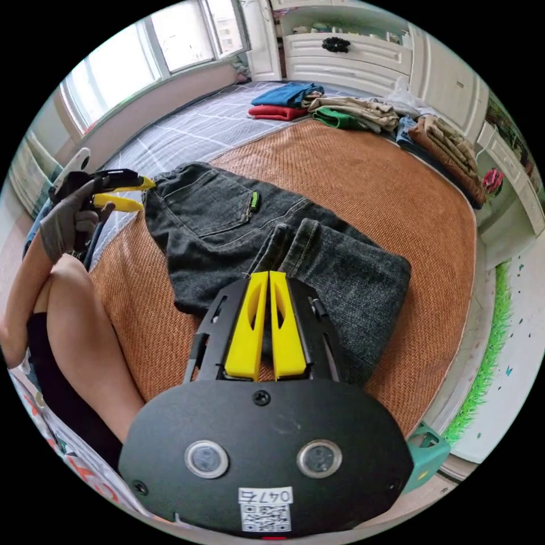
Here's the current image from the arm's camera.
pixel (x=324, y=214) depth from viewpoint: 9.1 inches
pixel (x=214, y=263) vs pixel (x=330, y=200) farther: pixel (x=330, y=200)
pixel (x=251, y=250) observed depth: 8.5 inches
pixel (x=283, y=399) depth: 1.8 inches
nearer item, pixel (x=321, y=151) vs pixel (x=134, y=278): pixel (x=134, y=278)
